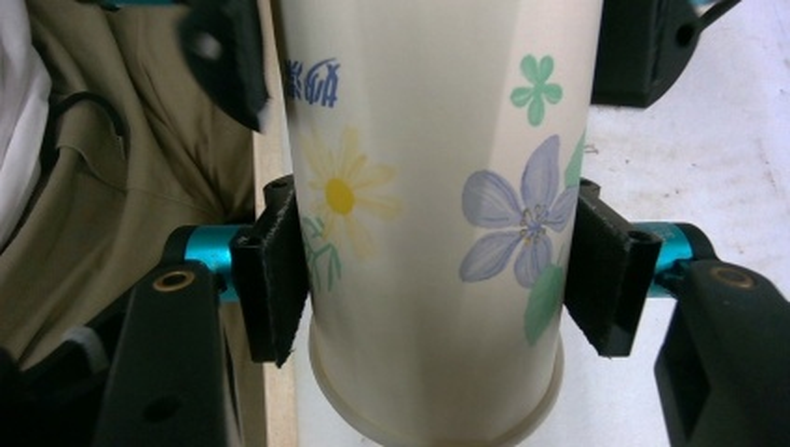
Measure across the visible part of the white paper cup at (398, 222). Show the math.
True size: about 5.5 cm
Edge pixels: (302, 222), (571, 222)
Apparent size = 571 - 302 = 269 px
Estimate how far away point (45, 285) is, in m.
0.250
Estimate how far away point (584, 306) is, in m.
0.093
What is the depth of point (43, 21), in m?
0.273
